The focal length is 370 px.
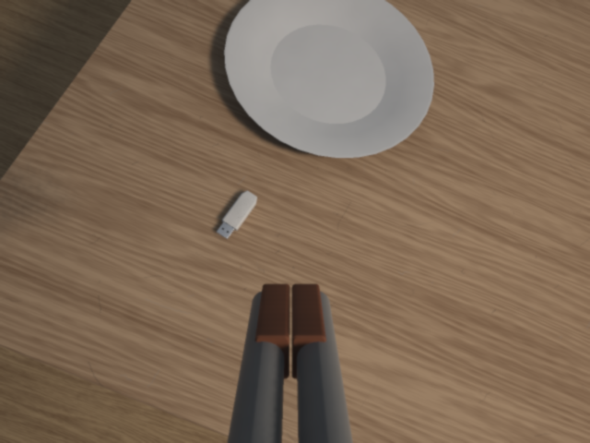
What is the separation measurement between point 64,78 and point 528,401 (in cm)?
147.8

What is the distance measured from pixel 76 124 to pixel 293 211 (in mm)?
231

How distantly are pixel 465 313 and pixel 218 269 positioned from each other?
0.799ft

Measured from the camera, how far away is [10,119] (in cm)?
116.5

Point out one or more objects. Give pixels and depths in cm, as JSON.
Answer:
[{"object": "plug", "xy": [237, 214], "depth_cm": 35.0}, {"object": "plate", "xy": [330, 74], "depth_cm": 41.8}]

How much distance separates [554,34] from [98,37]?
137.4 cm

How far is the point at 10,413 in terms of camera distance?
93.9 centimetres

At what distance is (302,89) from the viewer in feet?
1.335

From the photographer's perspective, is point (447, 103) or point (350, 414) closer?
point (350, 414)

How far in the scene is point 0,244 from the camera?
0.321m

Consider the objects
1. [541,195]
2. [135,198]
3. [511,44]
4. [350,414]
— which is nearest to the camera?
[350,414]

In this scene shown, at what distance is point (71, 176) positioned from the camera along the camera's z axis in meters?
0.347

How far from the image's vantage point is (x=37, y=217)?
33.2cm

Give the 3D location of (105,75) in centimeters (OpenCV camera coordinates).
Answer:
(-19.7, -15.2, 38.3)

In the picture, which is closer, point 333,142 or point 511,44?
point 333,142

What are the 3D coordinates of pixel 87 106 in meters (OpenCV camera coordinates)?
(-0.209, -0.115, 0.370)

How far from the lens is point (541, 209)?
16.12 inches

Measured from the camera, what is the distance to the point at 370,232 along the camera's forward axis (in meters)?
0.373
